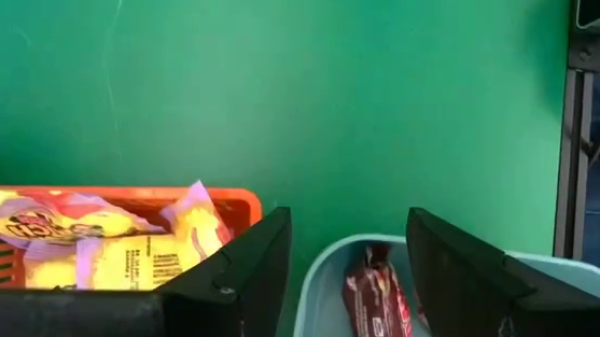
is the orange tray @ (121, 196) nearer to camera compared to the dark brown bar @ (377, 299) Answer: Yes.
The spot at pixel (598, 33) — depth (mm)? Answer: 213 mm.
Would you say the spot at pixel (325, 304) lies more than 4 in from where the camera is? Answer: Yes.
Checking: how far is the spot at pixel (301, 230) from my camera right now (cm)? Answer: 21.3 cm.
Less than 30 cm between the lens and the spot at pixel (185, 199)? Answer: Yes.
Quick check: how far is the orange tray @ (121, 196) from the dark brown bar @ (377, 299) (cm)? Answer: 13.3 cm.
